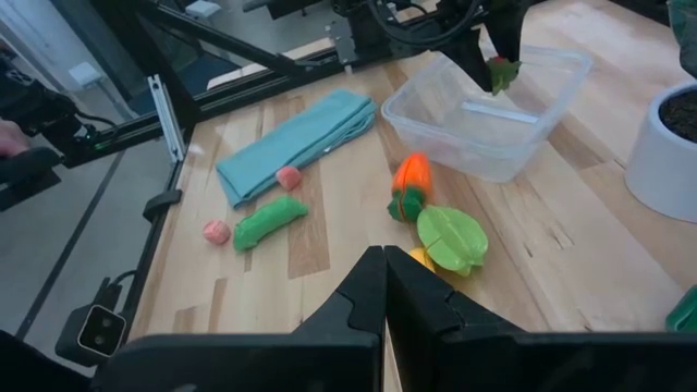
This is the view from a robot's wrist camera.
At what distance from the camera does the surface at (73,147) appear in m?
0.669
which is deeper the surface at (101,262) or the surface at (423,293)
surface at (101,262)
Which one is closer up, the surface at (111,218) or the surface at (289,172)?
surface at (289,172)
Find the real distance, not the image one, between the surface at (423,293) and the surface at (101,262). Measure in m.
2.167
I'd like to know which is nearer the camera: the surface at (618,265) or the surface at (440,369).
surface at (440,369)
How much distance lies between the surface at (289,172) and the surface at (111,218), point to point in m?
2.068
